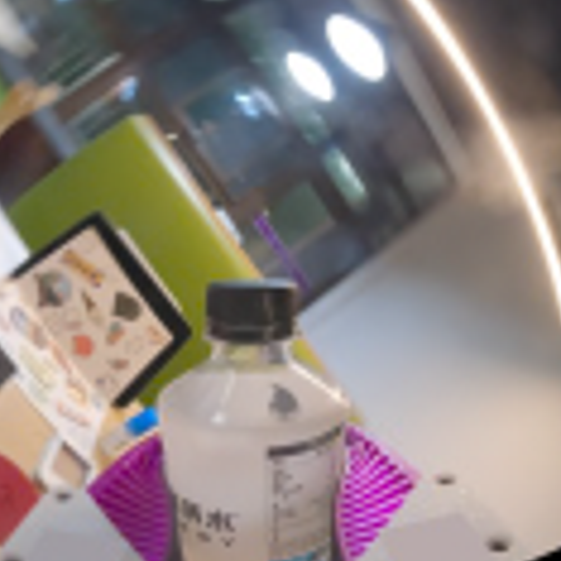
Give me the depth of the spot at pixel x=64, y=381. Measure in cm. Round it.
47 cm
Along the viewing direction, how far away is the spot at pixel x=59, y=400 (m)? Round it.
0.43 m
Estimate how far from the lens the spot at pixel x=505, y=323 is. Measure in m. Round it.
1.67 m
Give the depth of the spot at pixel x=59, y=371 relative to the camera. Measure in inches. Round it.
18 in
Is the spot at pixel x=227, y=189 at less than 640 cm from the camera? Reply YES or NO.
YES
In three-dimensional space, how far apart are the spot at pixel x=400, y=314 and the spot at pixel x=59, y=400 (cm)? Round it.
207 cm
